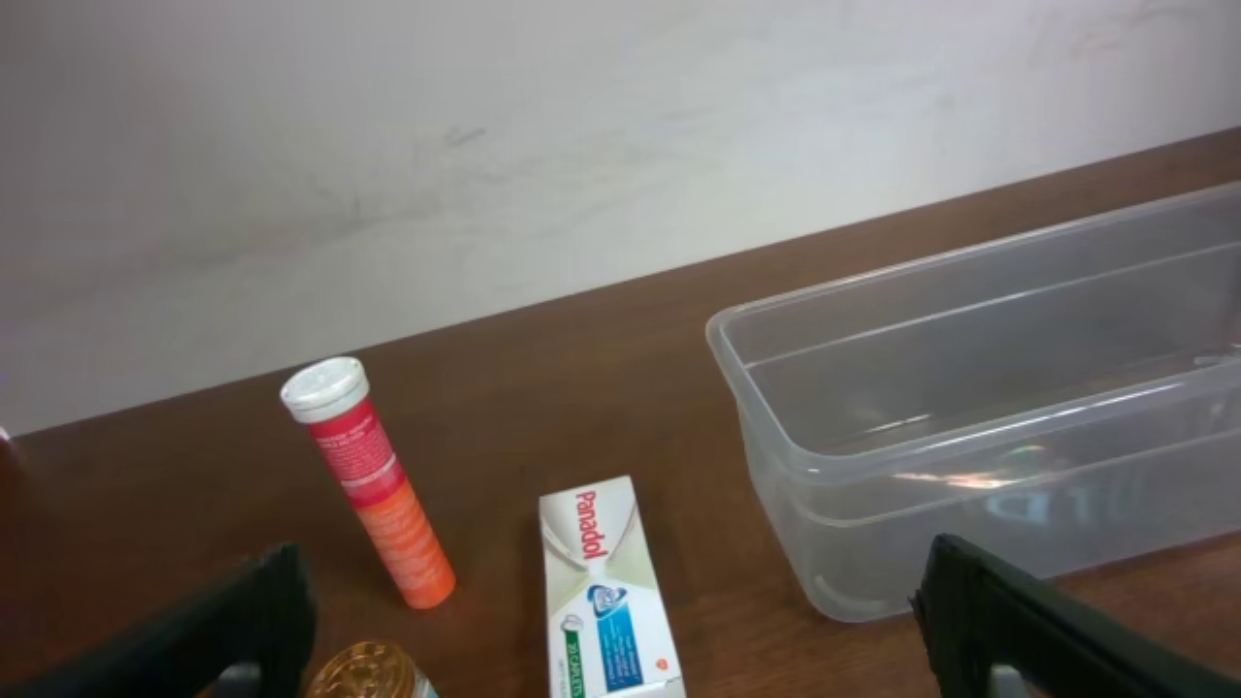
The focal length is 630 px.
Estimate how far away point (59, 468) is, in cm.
53.8
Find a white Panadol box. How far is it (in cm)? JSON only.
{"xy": [609, 636], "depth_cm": 25.6}
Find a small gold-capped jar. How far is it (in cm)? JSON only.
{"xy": [369, 671], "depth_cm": 23.2}
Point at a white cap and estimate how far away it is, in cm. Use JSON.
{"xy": [324, 388], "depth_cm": 25.3}
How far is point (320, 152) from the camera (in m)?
0.54
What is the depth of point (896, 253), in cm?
56.6
